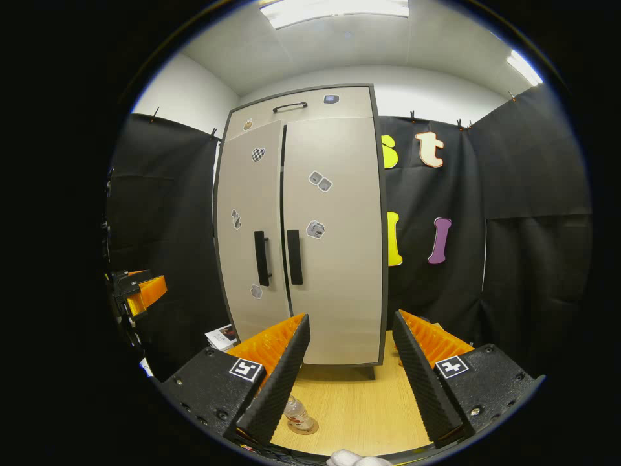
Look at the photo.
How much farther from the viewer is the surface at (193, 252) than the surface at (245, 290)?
391mm.
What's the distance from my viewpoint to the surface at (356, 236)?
366mm.
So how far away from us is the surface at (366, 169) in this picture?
356mm.
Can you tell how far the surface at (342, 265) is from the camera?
374mm.
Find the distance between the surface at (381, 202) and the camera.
353mm.
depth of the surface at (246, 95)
1441mm.
